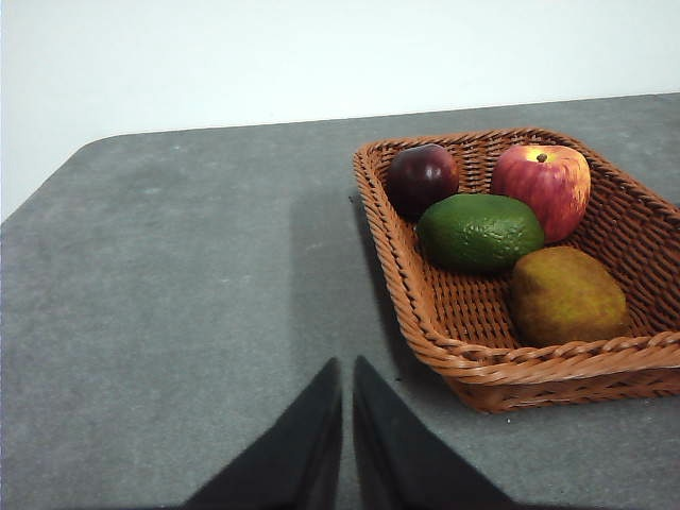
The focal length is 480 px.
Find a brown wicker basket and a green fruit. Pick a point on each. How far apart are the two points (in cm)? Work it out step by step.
Brown wicker basket: at (468, 356), depth ≈ 20.8 cm
Green fruit: at (481, 232), depth ≈ 31.5 cm
Difference in the image plane ≈ 6.9 cm
Depth difference = 31.5 − 20.8 = 10.7 cm
Distance = √(difference in the image plane² + depth difference²) = √(6.9² + 10.7²) = 12.7 cm
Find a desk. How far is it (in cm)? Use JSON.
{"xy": [170, 296], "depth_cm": 35.5}
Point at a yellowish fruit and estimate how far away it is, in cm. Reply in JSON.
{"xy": [568, 294], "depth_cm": 25.5}
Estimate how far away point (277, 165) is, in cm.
57.2
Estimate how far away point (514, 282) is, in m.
0.28
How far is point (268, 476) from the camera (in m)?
0.07
